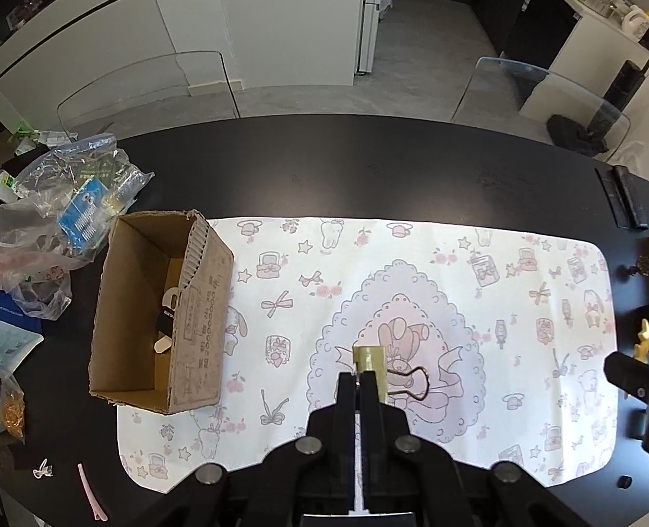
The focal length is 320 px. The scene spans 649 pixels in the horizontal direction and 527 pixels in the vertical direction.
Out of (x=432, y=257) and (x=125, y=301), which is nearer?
(x=125, y=301)

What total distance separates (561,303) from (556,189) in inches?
8.50

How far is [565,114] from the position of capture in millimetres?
1308

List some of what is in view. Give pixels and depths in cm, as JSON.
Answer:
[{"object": "binder clip", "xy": [369, 360], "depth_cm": 13.3}]

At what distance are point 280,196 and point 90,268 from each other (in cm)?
34.9

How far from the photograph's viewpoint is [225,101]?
5.045 ft

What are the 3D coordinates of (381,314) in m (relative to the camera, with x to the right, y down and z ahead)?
(0.071, 0.064, 0.396)

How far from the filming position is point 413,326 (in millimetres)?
389

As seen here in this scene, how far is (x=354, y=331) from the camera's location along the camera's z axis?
39.0 cm

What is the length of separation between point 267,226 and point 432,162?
0.272 m

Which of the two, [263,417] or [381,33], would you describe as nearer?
[263,417]

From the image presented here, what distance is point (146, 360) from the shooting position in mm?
356

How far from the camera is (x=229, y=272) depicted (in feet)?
1.310

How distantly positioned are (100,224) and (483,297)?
0.595 metres

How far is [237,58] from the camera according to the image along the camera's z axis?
1.356 metres

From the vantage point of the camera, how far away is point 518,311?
15.29 inches

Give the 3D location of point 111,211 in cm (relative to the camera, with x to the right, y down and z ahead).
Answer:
(-35.2, -9.4, 44.1)

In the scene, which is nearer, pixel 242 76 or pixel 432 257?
pixel 432 257
